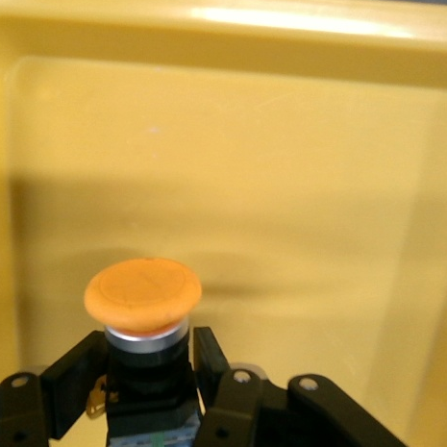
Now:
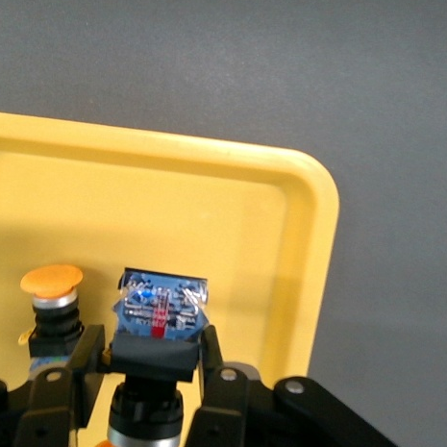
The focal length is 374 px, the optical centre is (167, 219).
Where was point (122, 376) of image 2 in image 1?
hidden
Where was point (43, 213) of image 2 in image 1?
[122, 156]
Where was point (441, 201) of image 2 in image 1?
out of view
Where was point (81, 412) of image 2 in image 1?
on the gripper
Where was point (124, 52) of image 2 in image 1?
out of view
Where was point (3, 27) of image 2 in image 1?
out of view
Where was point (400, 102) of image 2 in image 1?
out of view
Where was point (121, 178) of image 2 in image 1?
[243, 93]
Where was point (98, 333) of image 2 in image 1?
on the gripper
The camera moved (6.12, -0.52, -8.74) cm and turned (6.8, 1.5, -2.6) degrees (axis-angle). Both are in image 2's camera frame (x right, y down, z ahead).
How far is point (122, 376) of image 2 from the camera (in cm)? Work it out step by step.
Same point in image 1: hidden, so can't triangulate
Depth by eye ~ 27.3 cm
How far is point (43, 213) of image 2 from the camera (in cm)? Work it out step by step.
Same point in image 1: (122, 156)
Lens distortion: small
With the camera's turn undone = (122, 156) rotated by (-6.8, -1.5, 2.6) degrees = (115, 199)
Disparity in x = 115 - 43 = 72 px
Pixels from centre = 115 - 167 = -52 px
Depth = (focal length * move right - pixels from centre * move ahead) / disparity = (374 * 6.12 - (-52) * (-8.74)) / 72 = (2288.88 - 454.48) / 72 = 1834.4 / 72 = 25.5 cm
